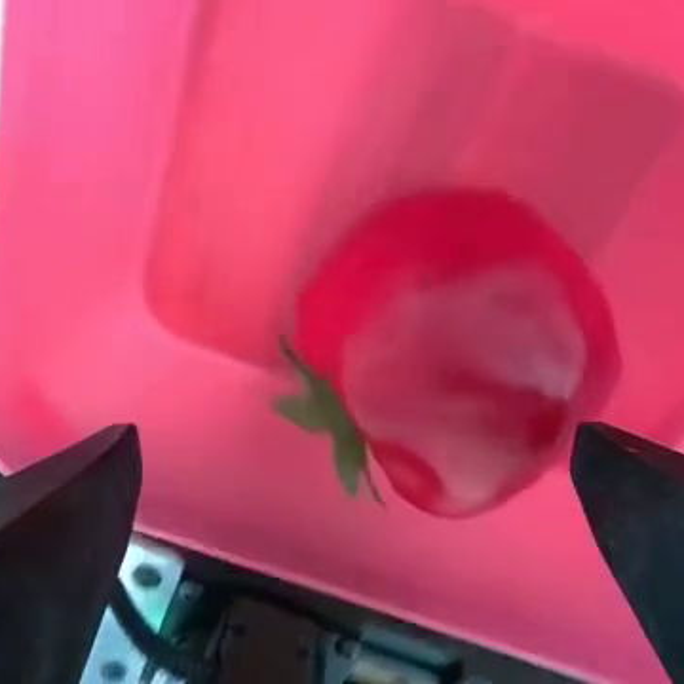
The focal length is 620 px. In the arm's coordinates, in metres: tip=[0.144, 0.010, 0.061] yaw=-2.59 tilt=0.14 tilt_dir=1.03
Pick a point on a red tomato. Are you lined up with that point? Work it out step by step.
Red tomato: at (456, 352)
Going straight down, the gripper lands at: (362, 391)
Offset right in the image ~ 0.020 m
Offset up in the image ~ 0.009 m
Image right, in the arm's axes = (cos(yaw), sin(yaw)) = (cos(-2.59), sin(-2.59)) = (-0.852, -0.524)
Image up, in the arm's axes = (-sin(yaw), cos(yaw)) = (0.524, -0.852)
Move = offset right * image right + offset up * image up = 0.020 * (-0.852, -0.524) + 0.009 * (0.524, -0.852) = (-0.012, -0.018) m
Target = tip + move = (0.144, 0.010) + (-0.012, -0.018) = (0.132, -0.008) m
Length of the move = sqrt((-0.012)**2 + (-0.018)**2) = 0.022 m
Lined up (within 0.02 m)? 0.022 >= 0.02, so no
